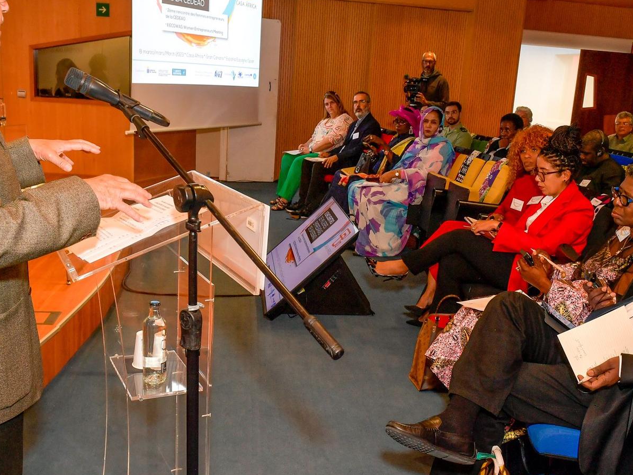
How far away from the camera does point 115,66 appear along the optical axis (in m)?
8.00

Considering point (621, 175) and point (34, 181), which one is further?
point (621, 175)

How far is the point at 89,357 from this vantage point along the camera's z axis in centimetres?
374

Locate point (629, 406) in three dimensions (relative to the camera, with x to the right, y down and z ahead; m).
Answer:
(0.98, 0.53, 2.10)

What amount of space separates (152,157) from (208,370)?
6891mm

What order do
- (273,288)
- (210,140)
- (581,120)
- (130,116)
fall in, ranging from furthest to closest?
(581,120) > (210,140) > (273,288) > (130,116)

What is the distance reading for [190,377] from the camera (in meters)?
1.57

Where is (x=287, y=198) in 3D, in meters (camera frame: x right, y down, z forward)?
(-0.33, -0.45, 8.14)

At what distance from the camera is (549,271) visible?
303 cm

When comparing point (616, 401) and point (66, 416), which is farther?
point (66, 416)

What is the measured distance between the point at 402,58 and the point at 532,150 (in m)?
6.58

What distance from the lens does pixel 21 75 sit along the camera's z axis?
7.72 metres

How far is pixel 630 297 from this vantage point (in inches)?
99.0

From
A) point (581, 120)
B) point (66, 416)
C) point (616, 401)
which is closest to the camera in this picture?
point (616, 401)

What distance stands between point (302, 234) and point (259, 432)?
1796 millimetres

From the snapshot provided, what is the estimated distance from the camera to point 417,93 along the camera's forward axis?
25.3ft

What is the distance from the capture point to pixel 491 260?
3.84 metres

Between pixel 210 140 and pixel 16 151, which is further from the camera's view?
pixel 210 140

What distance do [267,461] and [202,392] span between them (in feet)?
3.00

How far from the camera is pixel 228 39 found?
8.21 m

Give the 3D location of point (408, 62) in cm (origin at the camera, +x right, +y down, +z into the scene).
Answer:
(136, -258, 1036)

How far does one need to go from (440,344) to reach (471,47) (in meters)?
8.18

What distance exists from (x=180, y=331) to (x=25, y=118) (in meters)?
7.02
